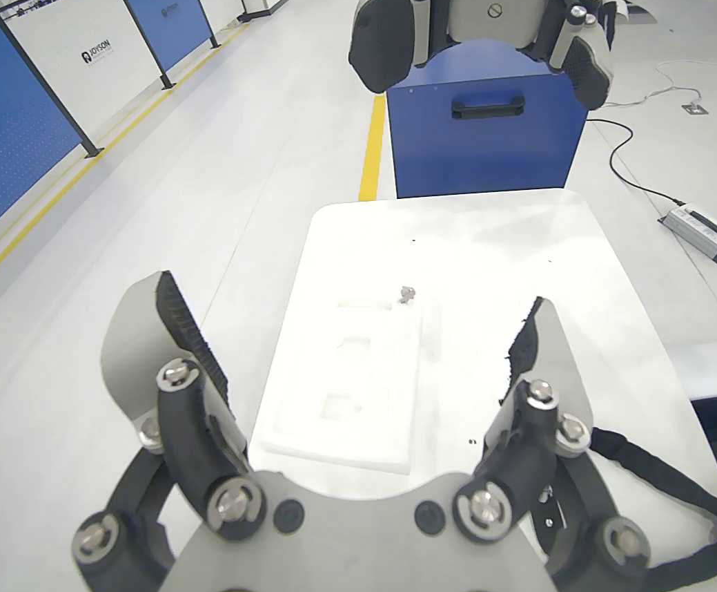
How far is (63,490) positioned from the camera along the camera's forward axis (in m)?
1.090

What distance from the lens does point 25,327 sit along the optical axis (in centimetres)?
161.3

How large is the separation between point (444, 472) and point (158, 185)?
2582 mm

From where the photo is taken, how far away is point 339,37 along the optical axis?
3.673 meters

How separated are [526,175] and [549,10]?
65.6 centimetres

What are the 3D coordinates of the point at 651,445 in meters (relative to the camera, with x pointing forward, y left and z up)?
(0.387, -0.363, -0.186)

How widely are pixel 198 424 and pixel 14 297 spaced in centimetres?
256.1

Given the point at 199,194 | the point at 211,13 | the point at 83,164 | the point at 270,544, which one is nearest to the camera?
the point at 270,544

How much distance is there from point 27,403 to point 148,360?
187.5cm

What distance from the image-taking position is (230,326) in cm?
141.0

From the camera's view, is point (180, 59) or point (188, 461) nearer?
point (188, 461)

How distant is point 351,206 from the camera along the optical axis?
30.75 inches

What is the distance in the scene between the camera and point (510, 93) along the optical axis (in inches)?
24.34

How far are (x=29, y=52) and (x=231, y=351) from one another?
2.961m

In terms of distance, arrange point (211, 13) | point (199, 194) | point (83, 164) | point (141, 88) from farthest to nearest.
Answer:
point (211, 13) → point (141, 88) → point (83, 164) → point (199, 194)

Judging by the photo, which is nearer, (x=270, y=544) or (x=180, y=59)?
(x=270, y=544)

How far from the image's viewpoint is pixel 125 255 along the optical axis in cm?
182.8

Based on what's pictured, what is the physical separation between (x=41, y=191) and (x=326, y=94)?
2394mm

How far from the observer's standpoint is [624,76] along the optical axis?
2.193m

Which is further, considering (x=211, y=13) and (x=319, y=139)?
(x=211, y=13)

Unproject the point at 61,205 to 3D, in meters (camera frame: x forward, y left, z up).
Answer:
(2.337, 2.208, 0.667)

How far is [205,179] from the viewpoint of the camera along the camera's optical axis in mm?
2199

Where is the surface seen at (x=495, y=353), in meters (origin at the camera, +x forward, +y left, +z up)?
(0.501, -0.208, -0.087)
